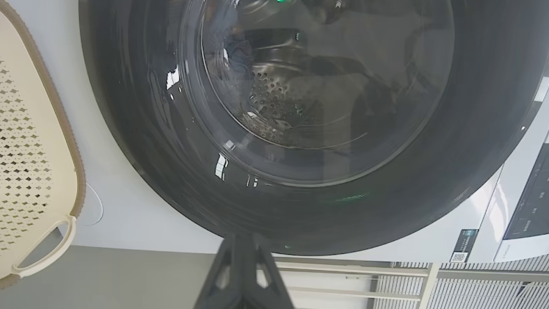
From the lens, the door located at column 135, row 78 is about 36.2 cm away.
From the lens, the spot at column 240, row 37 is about 40.2 cm away.
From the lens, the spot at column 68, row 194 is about 44.1 cm away.
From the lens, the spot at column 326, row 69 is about 41.0 cm away.
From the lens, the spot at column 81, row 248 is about 62.3 cm away.
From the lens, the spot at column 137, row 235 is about 52.4 cm away.
